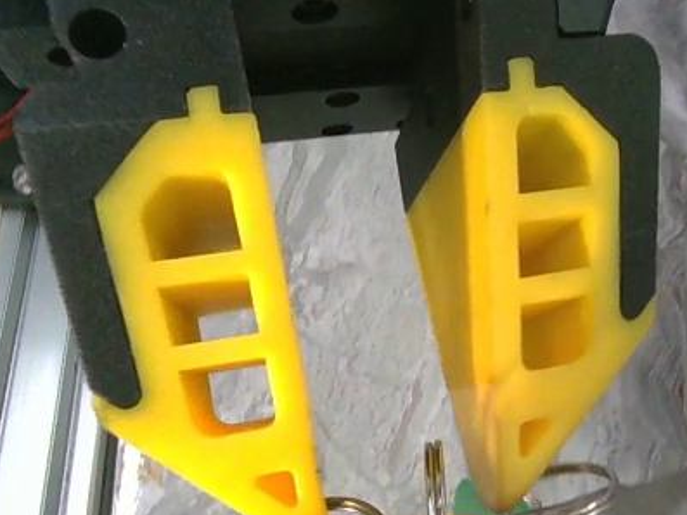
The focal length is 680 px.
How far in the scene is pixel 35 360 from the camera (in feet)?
1.052

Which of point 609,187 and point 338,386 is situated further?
point 338,386

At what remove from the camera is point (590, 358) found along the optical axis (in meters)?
0.095

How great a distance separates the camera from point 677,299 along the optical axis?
331mm

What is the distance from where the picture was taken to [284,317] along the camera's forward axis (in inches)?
3.44

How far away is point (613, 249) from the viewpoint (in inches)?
3.68

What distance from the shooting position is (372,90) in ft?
0.417

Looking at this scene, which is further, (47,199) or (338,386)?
(338,386)

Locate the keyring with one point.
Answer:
(436, 474)

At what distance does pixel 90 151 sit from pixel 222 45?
0.020 meters

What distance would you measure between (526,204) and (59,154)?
0.058 m

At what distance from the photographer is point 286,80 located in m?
0.123

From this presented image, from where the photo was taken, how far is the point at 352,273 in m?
0.340

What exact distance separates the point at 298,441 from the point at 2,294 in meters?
0.291

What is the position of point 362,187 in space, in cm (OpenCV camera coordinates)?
(1.1, -3.7, 36.6)

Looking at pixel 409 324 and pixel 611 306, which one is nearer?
pixel 611 306

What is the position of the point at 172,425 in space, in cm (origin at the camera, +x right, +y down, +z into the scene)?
(-2.1, 2.1, 8.6)
